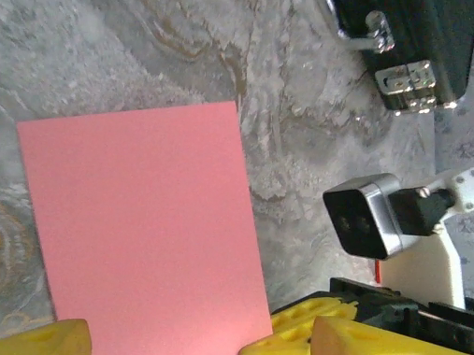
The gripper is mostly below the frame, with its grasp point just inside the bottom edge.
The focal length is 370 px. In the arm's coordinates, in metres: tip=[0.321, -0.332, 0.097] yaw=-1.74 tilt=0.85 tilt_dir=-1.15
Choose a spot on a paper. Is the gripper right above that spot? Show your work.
Paper: pixel (143, 209)
Where the gripper would land: (73, 286)
Gap right in the picture ≈ 0.027 m
Gap up in the picture ≈ 0.030 m
Picture right, in the arm's axes = (cos(yaw), sin(yaw)) = (cos(-1.74), sin(-1.74)) = (-0.168, -0.986)
Picture up, in the arm's axes = (-sin(yaw), cos(yaw)) = (0.986, -0.168)
Move = gap right × picture right + gap up × picture up = 0.027 × (-0.168, -0.986) + 0.030 × (0.986, -0.168) = (0.025, -0.032) m
Target = tip + move = (0.321, -0.332) + (0.025, -0.032) = (0.346, -0.364) m
Length of the move = √(0.025² + (-0.032)²) = 0.041 m
Lined up (within 0.02 m)? 0.041 ≥ 0.02, so no
